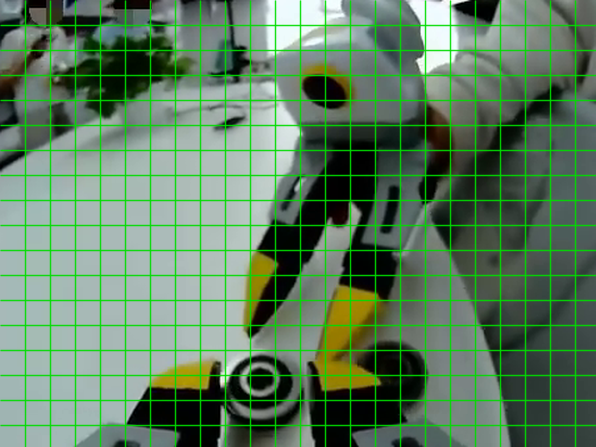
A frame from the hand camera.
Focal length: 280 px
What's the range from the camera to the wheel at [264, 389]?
Close to 0.118 m.
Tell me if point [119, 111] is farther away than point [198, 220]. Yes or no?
yes
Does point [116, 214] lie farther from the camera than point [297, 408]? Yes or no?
yes
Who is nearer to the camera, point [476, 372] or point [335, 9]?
It looks like point [476, 372] is nearer.
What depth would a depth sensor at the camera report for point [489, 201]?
Roughly 0.239 m.
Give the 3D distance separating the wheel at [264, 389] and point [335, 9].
5.667 m or so.
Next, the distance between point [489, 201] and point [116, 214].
Just about 0.416 m.
